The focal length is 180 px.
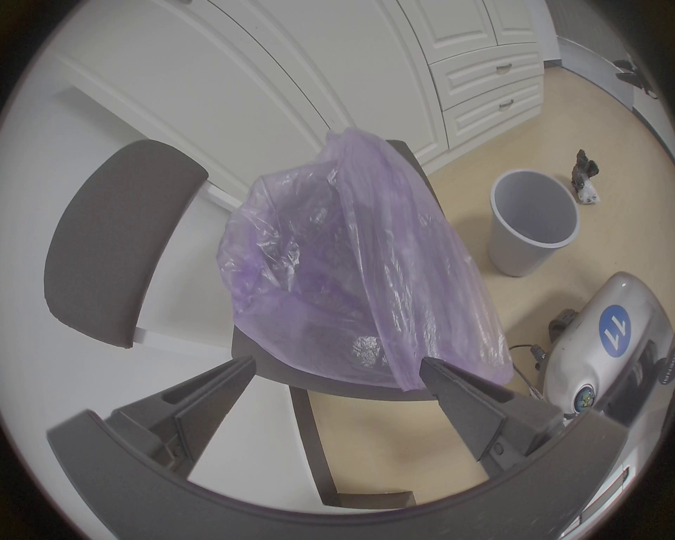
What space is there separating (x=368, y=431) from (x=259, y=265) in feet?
2.065

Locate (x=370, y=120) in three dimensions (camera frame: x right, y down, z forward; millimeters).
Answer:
(107, -486, 479)

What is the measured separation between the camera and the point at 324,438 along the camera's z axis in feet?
1.744

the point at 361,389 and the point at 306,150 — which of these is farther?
the point at 306,150

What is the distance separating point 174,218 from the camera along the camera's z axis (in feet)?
0.832

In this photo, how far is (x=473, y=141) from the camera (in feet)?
1.962

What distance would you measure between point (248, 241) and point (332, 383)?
0.200m

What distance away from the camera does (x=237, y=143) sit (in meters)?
0.431

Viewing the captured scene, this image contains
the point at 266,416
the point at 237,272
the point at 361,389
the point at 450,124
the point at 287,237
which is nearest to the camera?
the point at 361,389

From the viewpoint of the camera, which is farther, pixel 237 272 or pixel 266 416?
pixel 266 416

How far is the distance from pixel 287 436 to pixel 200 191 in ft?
2.491

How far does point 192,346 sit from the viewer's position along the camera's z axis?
9.70 inches

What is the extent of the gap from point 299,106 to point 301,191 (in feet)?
1.317

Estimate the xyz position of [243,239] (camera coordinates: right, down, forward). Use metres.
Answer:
(-0.124, -0.041, 0.224)

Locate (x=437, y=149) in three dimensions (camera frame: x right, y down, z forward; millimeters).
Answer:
(414, -500, 608)

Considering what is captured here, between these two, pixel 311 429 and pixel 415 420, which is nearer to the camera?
pixel 415 420

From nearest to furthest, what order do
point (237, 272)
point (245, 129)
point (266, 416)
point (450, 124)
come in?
1. point (237, 272)
2. point (245, 129)
3. point (266, 416)
4. point (450, 124)

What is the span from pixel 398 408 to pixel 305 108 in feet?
3.069

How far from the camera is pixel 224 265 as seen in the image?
0.194 m

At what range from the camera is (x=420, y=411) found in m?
0.427

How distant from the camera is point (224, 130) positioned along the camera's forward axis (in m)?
0.387

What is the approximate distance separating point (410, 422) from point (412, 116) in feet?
3.274

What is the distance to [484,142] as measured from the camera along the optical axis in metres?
0.602
